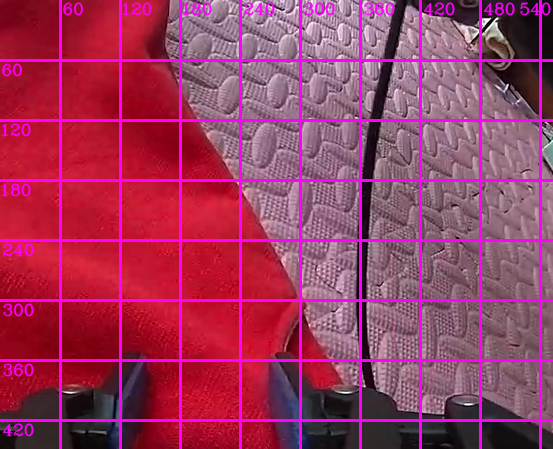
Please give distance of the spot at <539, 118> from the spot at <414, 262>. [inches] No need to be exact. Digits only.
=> 14
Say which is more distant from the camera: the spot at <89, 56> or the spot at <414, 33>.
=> spot at <414, 33>
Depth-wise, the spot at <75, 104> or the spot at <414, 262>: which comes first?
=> spot at <75, 104>
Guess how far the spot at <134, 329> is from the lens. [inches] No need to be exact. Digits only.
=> 6
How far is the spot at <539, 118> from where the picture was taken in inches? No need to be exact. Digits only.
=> 22
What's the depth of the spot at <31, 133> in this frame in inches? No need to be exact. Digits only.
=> 7
